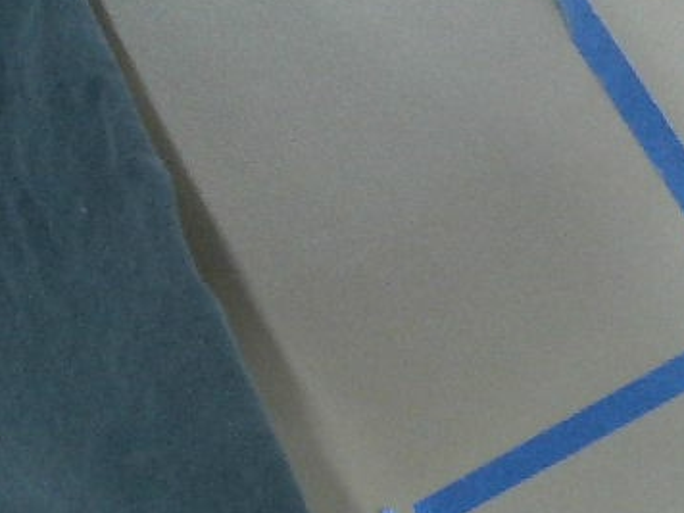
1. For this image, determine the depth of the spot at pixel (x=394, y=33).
Its depth is about 279 millimetres.
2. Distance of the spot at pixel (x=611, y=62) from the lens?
It's 268 millimetres away.
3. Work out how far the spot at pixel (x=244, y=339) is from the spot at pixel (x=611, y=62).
Best guess: 140 millimetres.
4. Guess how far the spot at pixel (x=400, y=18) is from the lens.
About 279 millimetres.
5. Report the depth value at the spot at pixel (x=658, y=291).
Looks like 264 millimetres.
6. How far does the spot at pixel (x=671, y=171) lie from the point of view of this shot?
Depth: 264 millimetres.
